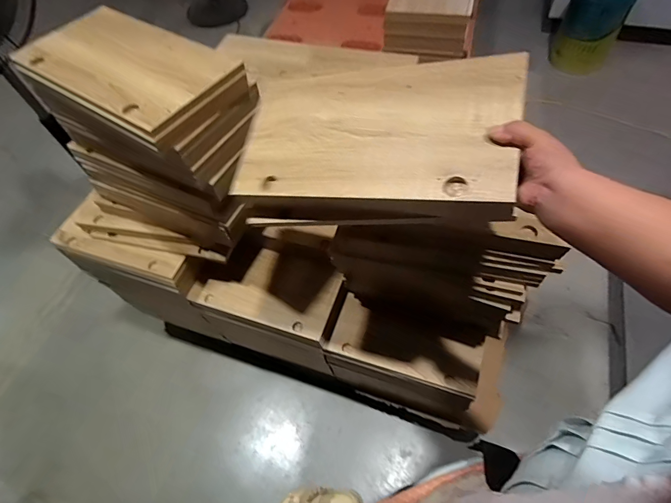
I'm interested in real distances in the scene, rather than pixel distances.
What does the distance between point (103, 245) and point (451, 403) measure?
3.218 feet

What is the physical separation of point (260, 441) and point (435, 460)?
0.55 m

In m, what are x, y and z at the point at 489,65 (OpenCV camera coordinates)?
(0.184, -0.222, 0.461)

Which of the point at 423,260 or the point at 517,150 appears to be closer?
the point at 517,150

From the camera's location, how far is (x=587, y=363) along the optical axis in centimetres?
129.3

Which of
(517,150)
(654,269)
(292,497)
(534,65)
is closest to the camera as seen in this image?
(654,269)

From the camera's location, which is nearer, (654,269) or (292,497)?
(654,269)

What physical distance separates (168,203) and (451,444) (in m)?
1.08

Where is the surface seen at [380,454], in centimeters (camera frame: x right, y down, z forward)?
(13.8, 62.9, 119.4)

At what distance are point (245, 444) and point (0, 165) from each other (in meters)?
1.86

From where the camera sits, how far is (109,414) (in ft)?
4.38

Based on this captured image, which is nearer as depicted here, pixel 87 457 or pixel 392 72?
pixel 392 72

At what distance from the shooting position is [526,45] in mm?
2206

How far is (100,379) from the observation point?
1.38 m

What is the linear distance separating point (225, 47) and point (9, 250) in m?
1.32

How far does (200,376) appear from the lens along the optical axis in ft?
4.49

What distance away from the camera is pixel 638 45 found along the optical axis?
6.689 feet

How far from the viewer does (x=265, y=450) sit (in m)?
1.21

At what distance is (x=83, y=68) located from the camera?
2.024ft

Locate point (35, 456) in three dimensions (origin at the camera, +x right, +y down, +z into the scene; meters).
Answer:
(-0.958, 0.655, 1.234)

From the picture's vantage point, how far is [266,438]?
1229 millimetres

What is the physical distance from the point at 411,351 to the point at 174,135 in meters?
0.75

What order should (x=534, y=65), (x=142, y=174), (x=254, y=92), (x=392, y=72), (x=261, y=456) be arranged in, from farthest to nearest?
(x=534, y=65)
(x=261, y=456)
(x=142, y=174)
(x=254, y=92)
(x=392, y=72)
